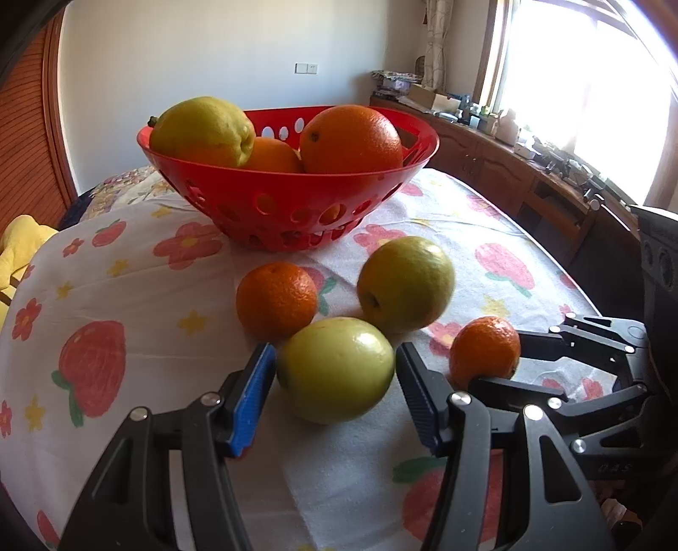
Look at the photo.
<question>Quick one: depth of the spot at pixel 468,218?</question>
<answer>roughly 29.5 cm</answer>
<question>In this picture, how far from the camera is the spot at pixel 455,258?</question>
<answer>roughly 23.1 cm</answer>
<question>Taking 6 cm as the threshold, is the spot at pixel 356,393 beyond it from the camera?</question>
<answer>yep</answer>
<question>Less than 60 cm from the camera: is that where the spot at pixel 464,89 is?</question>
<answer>nope</answer>
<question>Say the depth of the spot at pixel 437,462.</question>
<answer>roughly 10.5 cm</answer>
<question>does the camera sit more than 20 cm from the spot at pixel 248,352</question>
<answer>nope</answer>
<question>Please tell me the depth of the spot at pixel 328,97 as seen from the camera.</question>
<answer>roughly 170.1 cm</answer>
